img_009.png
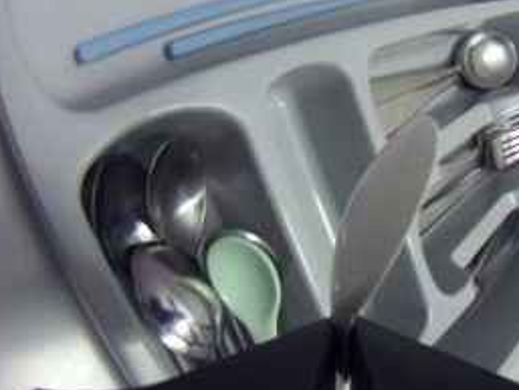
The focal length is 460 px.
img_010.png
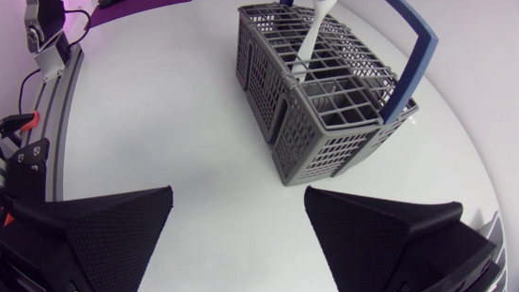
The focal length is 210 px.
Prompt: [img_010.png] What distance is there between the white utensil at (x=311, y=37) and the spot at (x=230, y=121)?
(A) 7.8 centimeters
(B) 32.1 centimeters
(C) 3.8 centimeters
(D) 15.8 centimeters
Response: D

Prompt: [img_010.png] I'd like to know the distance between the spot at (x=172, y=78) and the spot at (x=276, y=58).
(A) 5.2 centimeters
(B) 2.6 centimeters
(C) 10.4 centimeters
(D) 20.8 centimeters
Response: D

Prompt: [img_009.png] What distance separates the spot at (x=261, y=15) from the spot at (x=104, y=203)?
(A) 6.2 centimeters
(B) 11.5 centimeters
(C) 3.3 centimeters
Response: B

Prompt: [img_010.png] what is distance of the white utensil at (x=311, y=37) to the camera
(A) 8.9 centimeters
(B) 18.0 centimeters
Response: B

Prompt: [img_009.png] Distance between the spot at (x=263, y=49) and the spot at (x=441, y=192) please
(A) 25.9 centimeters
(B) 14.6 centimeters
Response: B

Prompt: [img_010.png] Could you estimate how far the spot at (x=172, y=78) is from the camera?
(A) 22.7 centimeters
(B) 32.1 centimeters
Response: B

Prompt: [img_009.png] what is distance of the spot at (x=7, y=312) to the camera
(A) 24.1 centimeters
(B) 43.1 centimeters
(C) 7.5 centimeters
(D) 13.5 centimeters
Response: D

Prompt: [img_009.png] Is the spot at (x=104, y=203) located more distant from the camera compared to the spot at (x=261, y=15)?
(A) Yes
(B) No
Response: B

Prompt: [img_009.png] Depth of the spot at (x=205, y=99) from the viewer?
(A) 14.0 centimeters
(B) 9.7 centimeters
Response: A

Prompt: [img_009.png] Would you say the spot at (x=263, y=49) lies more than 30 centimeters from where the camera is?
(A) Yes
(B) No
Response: B

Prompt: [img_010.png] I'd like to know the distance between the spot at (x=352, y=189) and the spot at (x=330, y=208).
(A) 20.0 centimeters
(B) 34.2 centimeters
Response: A

